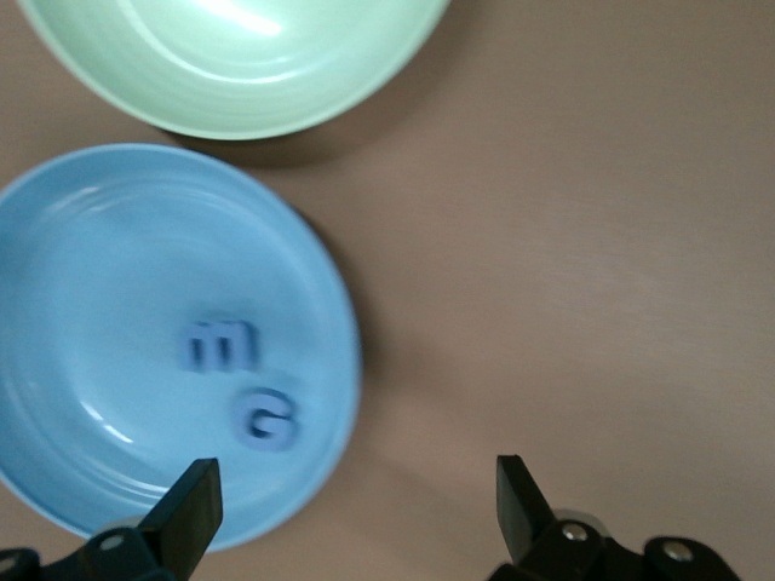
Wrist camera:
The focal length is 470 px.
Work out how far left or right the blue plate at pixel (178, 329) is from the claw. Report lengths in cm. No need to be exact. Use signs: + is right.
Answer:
-10
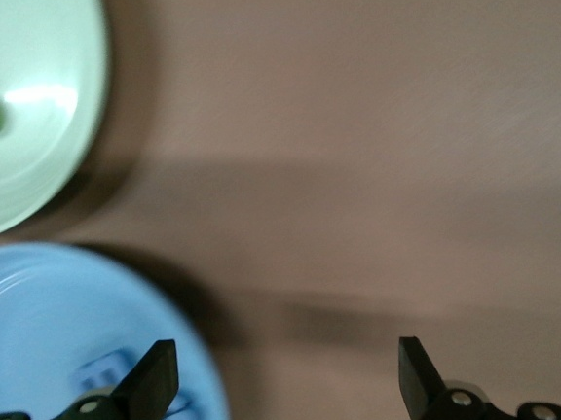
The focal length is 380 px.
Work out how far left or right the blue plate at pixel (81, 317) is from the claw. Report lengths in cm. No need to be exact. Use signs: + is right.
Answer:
-13
